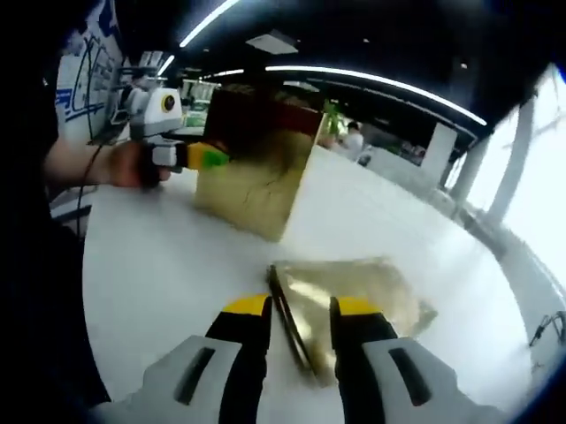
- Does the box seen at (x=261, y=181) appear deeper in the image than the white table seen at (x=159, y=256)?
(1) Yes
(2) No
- 1
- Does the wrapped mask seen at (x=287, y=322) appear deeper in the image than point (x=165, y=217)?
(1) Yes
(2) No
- 2
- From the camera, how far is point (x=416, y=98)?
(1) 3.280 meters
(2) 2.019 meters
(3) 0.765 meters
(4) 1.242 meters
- 1
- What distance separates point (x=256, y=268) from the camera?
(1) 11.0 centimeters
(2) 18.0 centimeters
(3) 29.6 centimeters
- 2
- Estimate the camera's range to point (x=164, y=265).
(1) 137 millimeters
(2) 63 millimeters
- 1
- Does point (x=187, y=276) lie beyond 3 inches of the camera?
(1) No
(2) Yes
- 2
